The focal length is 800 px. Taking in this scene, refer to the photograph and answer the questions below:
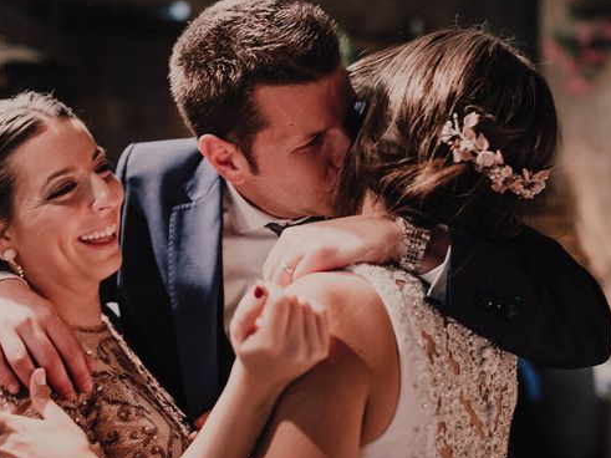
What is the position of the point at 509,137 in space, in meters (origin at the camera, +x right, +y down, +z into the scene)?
(0.32, -0.15, 1.28)

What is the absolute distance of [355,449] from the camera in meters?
1.08

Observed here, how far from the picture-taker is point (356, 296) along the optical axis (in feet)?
3.70

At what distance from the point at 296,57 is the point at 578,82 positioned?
20.3 feet

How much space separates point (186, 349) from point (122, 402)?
0.82 ft

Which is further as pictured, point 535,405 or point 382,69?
point 535,405

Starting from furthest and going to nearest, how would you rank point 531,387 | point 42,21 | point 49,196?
1. point 42,21
2. point 531,387
3. point 49,196

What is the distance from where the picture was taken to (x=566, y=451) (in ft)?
13.4

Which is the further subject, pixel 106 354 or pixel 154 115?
pixel 154 115

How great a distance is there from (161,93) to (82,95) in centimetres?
103

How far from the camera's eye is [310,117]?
169 cm

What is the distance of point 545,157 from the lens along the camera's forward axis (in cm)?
136

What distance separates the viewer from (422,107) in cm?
125

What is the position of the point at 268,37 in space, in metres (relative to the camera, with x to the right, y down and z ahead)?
(-0.08, -0.41, 1.70)

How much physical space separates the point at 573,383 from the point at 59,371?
316 centimetres

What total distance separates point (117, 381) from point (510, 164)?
0.85m

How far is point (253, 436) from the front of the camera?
1.10 m

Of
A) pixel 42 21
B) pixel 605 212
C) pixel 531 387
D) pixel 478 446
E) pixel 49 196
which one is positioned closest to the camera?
pixel 478 446

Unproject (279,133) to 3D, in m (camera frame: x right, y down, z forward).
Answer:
(-0.06, -0.21, 1.74)

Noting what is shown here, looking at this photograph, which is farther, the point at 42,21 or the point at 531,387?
the point at 42,21

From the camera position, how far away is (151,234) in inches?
74.9

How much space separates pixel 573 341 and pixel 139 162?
44.5 inches

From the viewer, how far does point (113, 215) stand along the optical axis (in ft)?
5.46
